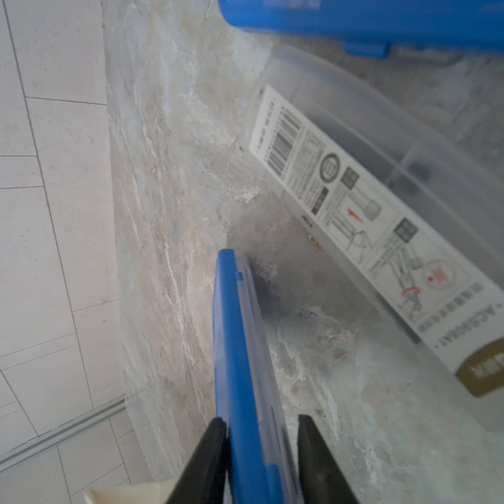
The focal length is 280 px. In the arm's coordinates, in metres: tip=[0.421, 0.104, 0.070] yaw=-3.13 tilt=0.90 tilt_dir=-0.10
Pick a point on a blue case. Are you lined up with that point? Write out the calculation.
Blue case: at (459, 19)
Where the gripper would land if lowered vertically: (354, 358)
Error right in the image ≈ 0.020 m
Error up in the image ≈ 0.108 m
Image right, in the arm's axes = (cos(yaw), sin(yaw)) = (cos(-3.13), sin(-3.13)) = (-1.000, -0.012)
Image up, in the arm's axes = (-sin(yaw), cos(yaw)) = (0.012, -1.000)
Move = error right × image right + error up × image up = 0.020 × (-1.000, -0.012) + 0.108 × (0.012, -1.000) = (-0.019, -0.108) m
Goal = tip + move = (0.421, 0.104) + (-0.019, -0.108) = (0.402, -0.004) m
Distance to move = √((-0.019)² + (-0.108)²) = 0.110 m
Lined up (within 0.02 m)? 0.110 ≥ 0.02, so no
